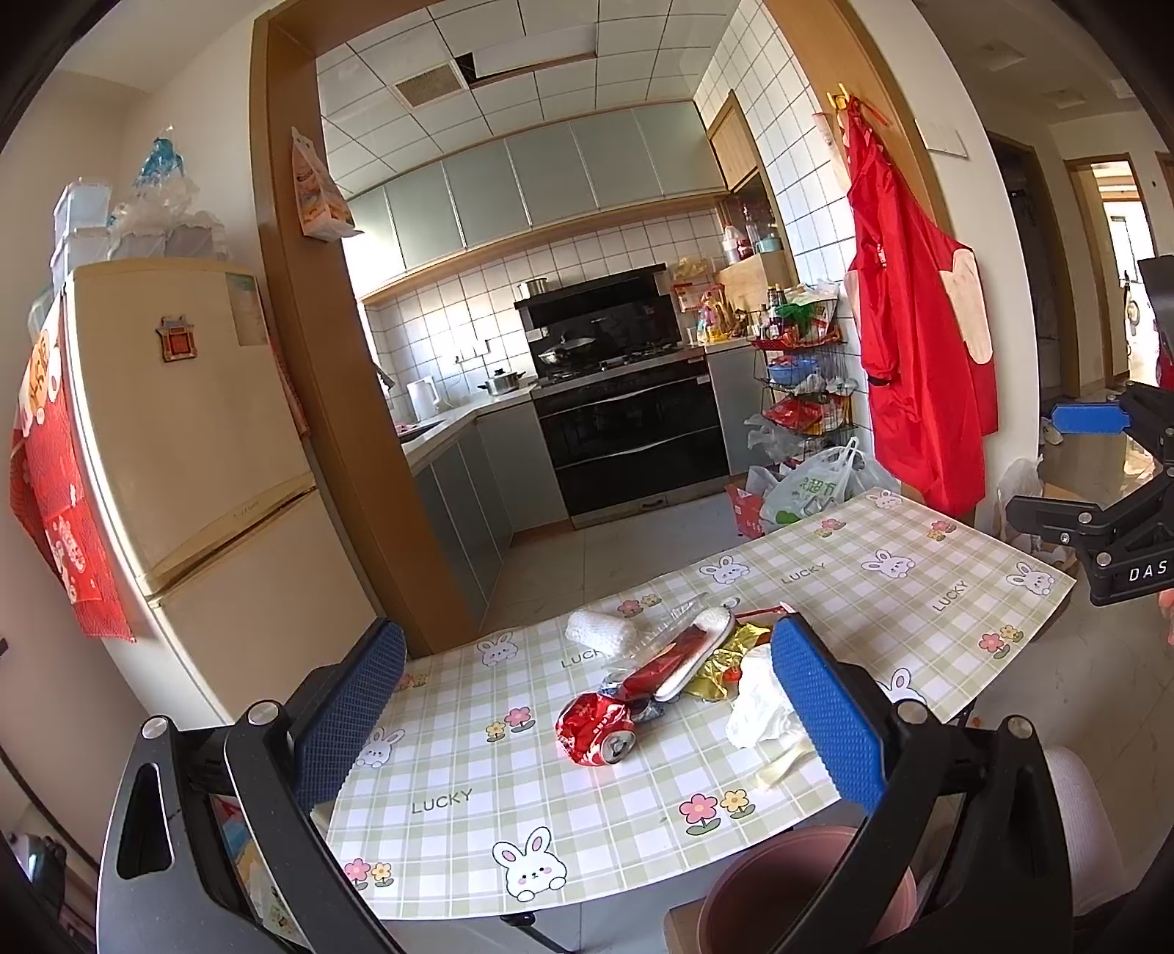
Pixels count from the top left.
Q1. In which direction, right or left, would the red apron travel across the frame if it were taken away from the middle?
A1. right

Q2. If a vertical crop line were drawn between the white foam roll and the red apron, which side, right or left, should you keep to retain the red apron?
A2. right

